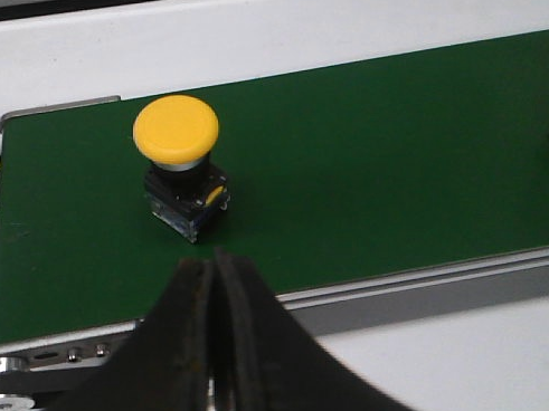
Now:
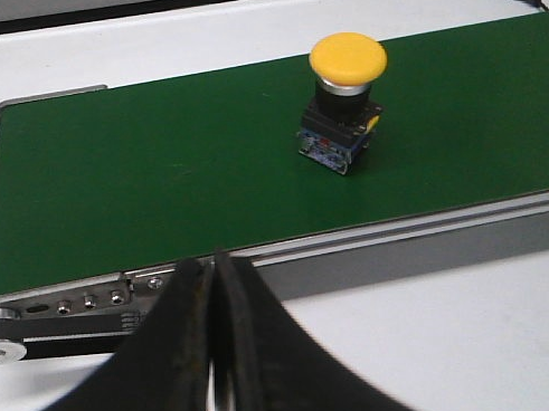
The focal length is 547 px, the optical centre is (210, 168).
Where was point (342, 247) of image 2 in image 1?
[378, 293]
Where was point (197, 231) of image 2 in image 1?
hidden
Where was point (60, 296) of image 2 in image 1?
[71, 344]
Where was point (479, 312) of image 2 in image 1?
[520, 358]
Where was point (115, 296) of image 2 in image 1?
hidden
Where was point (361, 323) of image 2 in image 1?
[393, 367]
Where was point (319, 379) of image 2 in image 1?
on the gripper
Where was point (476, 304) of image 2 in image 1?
[518, 349]
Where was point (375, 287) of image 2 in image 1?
[408, 326]
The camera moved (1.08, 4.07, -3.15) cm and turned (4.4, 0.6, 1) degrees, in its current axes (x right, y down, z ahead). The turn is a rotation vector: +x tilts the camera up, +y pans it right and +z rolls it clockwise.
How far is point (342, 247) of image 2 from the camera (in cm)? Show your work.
Same point in image 1: (378, 293)
Lens distortion: small
Corrected for the turn = (378, 293) rotated by (-4.4, -0.6, -1) degrees = (378, 335)
Shift in y = 335 − 247 = 88 px
Pixels from centre = 335 − 168 = 167 px
Depth = (focal length × move down − pixels from centre × move ahead) / shift = (547 × 4.07 − 167 × (-3.15)) / 88 = (2226.29 − (-526.05)) / 88 = 2752.34 / 88 = 31.3 cm
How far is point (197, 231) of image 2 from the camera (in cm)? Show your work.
Same point in image 1: hidden, so can't triangulate
Depth ≈ 30.9 cm
